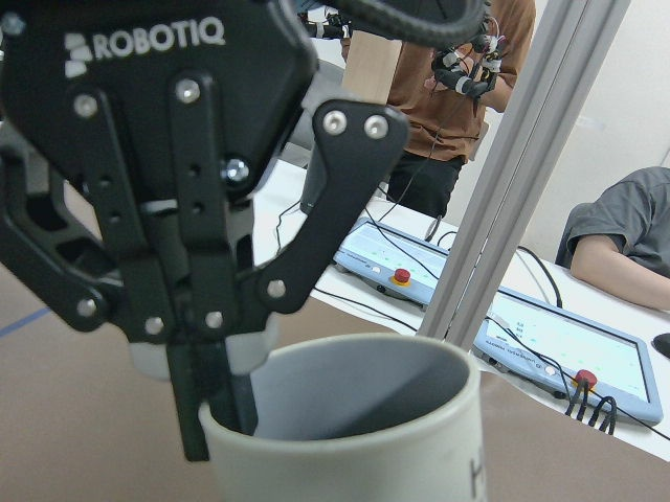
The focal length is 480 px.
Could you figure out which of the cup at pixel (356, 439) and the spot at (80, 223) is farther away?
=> the spot at (80, 223)
